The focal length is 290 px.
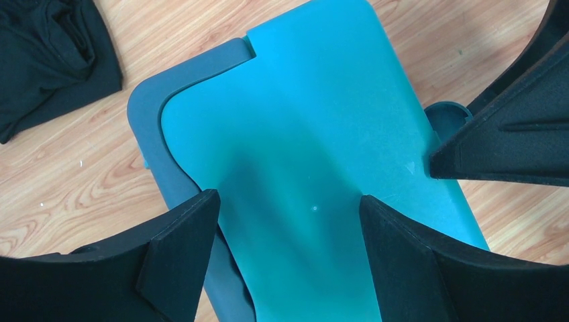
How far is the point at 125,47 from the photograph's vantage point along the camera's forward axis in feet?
1.045

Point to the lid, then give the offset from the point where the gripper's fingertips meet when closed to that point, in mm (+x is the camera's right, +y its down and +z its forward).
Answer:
(315, 134), offset (14, -34, 3)

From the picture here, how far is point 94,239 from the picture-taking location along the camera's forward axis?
0.318m

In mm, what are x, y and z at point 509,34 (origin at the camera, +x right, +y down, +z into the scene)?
(230, -135, 299)

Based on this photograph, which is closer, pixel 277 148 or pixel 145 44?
pixel 277 148

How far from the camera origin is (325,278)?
5.92 inches

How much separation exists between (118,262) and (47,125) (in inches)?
13.92

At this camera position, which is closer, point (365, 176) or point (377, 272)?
point (377, 272)

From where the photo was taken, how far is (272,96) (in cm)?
15.3

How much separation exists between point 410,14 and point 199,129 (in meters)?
0.270

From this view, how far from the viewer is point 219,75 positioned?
0.153m

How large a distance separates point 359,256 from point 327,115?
76 mm

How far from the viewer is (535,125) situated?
0.384 feet

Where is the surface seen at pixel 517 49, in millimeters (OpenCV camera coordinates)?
(238, -119, 298)

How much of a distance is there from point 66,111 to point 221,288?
0.956 ft

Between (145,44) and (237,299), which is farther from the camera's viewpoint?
(145,44)

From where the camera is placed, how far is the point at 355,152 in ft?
0.496

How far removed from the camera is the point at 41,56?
0.960 feet
